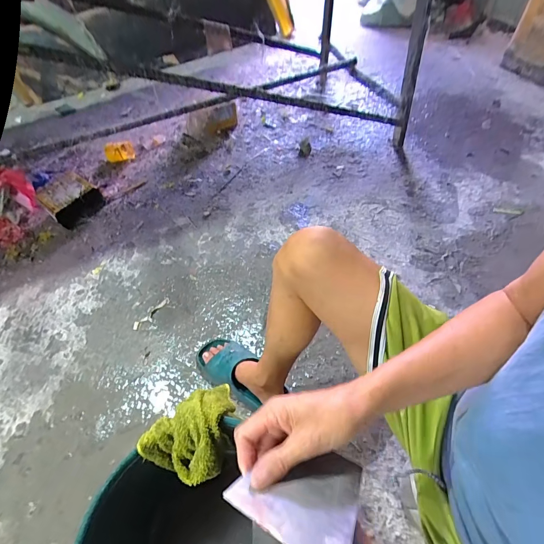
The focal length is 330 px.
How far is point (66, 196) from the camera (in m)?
1.145
